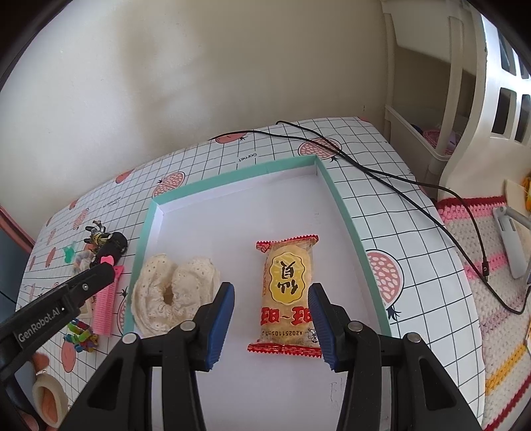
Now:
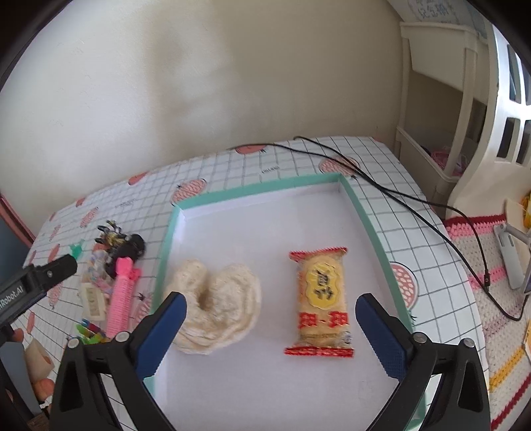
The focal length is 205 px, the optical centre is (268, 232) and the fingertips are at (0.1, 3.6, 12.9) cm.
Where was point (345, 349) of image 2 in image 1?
[313, 348]
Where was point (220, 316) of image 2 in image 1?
[181, 311]
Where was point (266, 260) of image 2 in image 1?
[236, 252]
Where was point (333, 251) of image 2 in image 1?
[301, 240]
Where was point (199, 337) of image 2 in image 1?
[162, 332]
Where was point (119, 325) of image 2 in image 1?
[102, 321]
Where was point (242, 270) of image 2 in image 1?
[201, 263]
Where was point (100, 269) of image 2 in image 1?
[86, 268]
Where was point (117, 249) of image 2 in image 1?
[101, 248]
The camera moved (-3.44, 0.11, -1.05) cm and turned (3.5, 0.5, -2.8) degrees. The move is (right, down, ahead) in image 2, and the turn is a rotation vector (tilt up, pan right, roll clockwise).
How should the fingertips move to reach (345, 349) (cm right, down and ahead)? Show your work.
In image 1: (313, 348)
Lens distortion: too large to triangulate
Depth by eye ≈ 13.6 cm
Right of the camera ≈ 6.2 cm
Down from the camera ≈ 9.3 cm
Offset = (right, down, depth) − fingertips = (6.2, 9.3, 13.6) − (0.1, 3.6, 12.9) = (6.1, 5.7, 0.7) cm
Is that point where the fingertips would close? no
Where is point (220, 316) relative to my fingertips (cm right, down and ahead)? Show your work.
In image 1: (181, 311)
Lens distortion: too large to triangulate
Depth by eye ≈ 14.4 cm
Right of the camera ≈ -3.7 cm
Down from the camera ≈ 6.4 cm
Offset = (right, down, depth) − fingertips = (-3.7, 6.4, 14.4) − (0.1, 3.6, 12.9) = (-3.8, 2.8, 1.5) cm
Is that point where the fingertips would close? no
